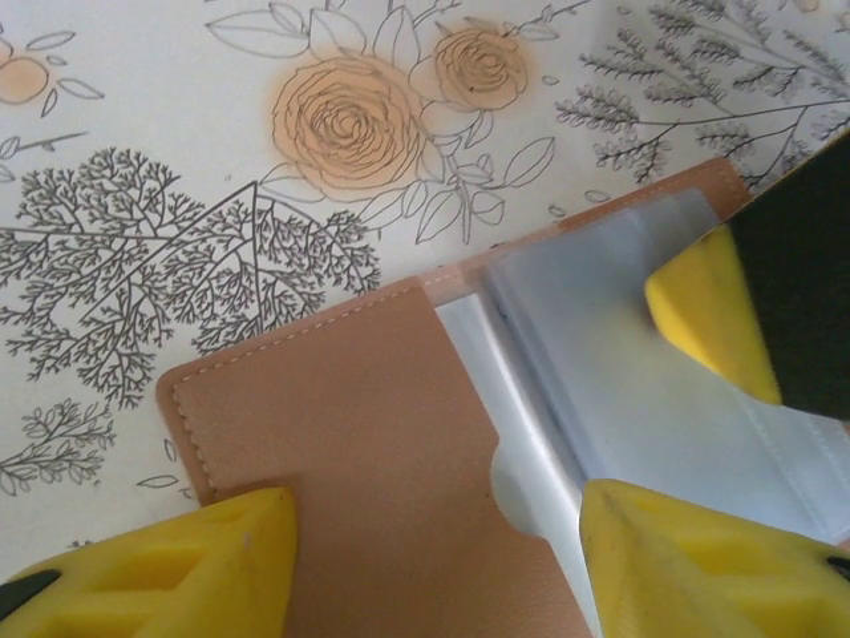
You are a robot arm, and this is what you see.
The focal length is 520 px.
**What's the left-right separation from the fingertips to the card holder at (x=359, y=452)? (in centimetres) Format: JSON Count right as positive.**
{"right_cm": -1.8}

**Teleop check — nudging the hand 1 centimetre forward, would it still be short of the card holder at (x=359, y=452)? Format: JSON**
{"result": true}

